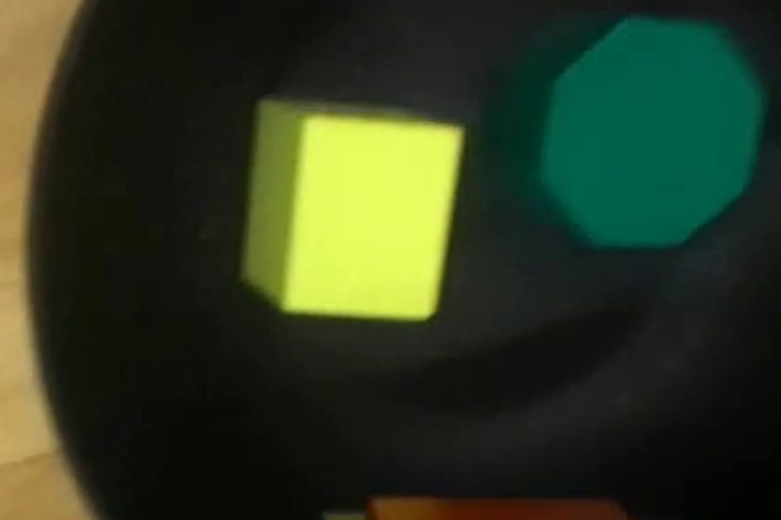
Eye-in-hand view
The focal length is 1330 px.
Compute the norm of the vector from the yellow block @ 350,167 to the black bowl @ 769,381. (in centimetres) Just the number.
9.0
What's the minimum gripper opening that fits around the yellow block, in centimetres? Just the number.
3.8
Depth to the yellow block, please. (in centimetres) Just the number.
23.2
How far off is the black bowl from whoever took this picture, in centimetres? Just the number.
25.1
